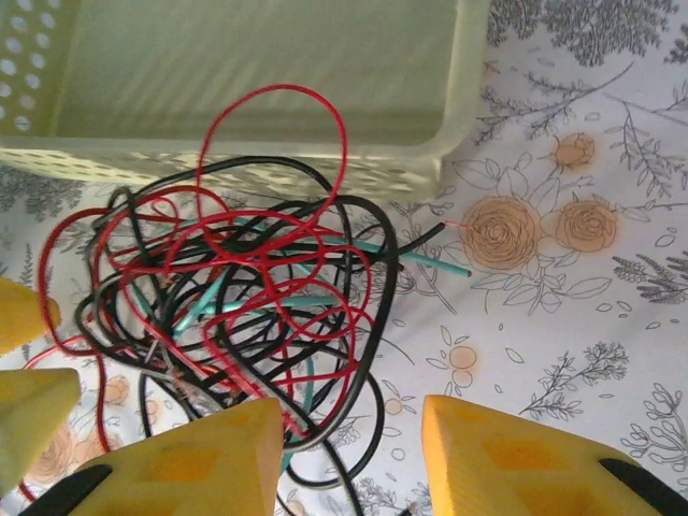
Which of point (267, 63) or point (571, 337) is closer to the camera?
point (571, 337)

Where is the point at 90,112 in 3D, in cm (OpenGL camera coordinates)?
(-17.4, 9.9, -28.2)

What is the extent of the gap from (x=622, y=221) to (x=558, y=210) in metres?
0.029

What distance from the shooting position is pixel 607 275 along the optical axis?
198 millimetres

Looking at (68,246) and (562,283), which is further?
(68,246)

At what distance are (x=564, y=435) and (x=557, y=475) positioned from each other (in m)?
0.013

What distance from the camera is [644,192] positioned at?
0.659 ft

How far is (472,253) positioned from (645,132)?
103 mm

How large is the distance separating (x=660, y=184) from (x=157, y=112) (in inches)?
11.34

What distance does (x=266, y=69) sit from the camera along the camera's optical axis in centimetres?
25.6

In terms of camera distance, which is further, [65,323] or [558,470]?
[65,323]

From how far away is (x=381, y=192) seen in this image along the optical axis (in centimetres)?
21.1

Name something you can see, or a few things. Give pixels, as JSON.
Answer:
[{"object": "cables", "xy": [247, 280]}]

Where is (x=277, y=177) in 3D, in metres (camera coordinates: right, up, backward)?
(-0.034, 0.039, -0.206)

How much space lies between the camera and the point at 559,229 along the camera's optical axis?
20.7cm

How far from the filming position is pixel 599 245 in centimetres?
20.1

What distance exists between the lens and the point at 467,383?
0.204 metres

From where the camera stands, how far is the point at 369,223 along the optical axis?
0.751 ft
